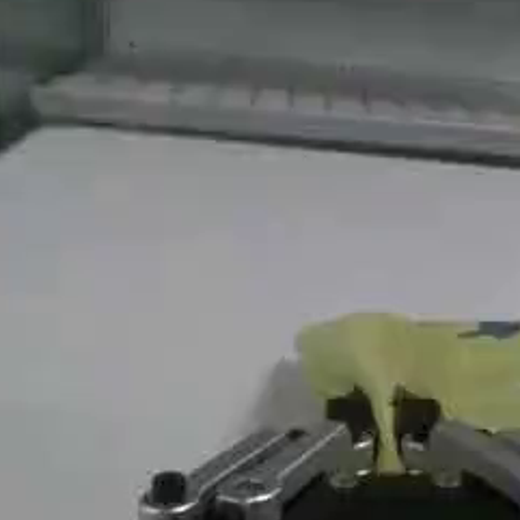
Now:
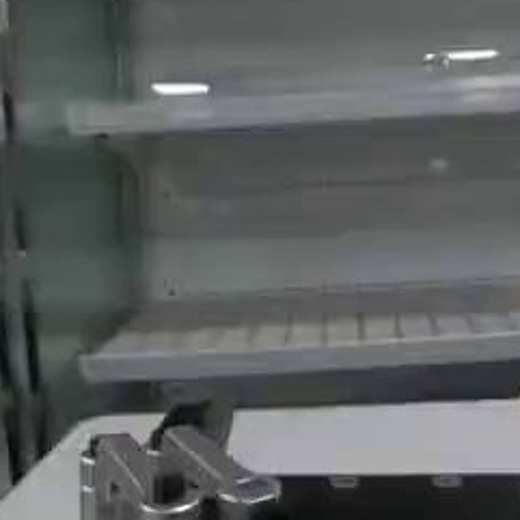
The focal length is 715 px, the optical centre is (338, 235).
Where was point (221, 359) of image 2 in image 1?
[183, 110]
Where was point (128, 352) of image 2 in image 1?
[84, 90]
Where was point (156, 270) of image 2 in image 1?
[117, 18]
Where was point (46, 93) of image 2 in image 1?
out of view
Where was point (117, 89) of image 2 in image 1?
out of view
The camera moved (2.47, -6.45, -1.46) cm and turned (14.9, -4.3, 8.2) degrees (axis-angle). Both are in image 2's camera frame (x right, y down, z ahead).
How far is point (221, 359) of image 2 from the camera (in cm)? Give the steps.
Match in image 1: (183, 110)
Lens distortion: small
Corrected for the turn = (183, 110) rotated by (-14.9, 4.3, -8.2) degrees = (237, 316)
Parallax in y = 316 - 359 = -43 px
Pixels from centre = 316 - 235 = 81 px
Depth = (focal length · move down - pixels from centre · move ahead) / parallax = (715 · (-6.45) - 81 · (-1.46)) / (-43) = (-4611.75 - (-118.26)) / (-43) = -4493.49 / (-43) = 104.5 cm
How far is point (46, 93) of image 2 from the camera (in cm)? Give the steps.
Match in image 1: out of view, so can't triangulate
Estimated depth ≈ 101.1 cm
